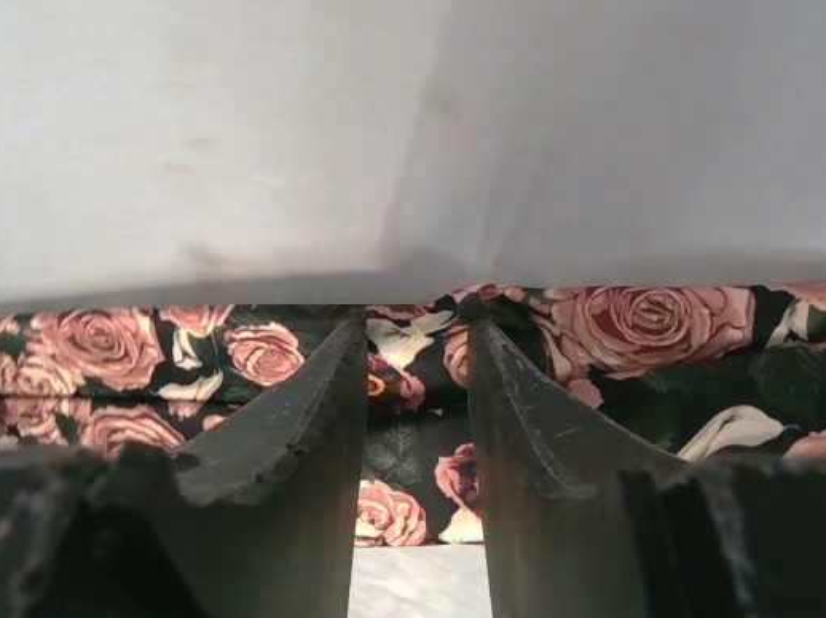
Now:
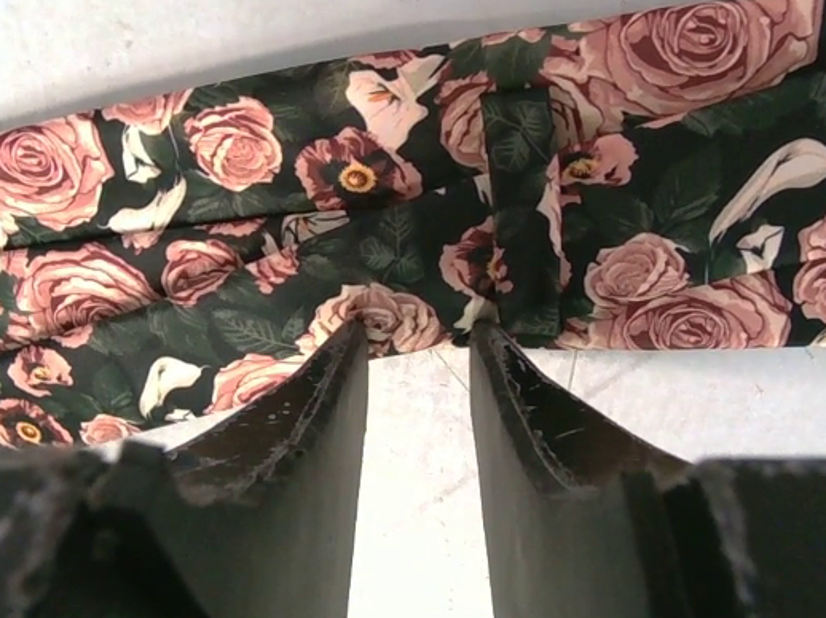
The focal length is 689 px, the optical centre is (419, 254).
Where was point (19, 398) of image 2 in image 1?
hidden
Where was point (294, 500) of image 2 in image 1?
on the gripper
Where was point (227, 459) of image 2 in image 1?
on the gripper
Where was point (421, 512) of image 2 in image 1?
out of view
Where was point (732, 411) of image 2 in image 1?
out of view
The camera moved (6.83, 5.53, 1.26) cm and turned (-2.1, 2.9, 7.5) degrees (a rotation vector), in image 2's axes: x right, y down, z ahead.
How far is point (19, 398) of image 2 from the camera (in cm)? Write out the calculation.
Match in image 1: hidden, so can't triangulate
Depth ≈ 17.2 cm
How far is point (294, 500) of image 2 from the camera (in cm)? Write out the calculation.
Match in image 1: it moves with the camera, so can't triangulate
Depth ≈ 6.7 cm
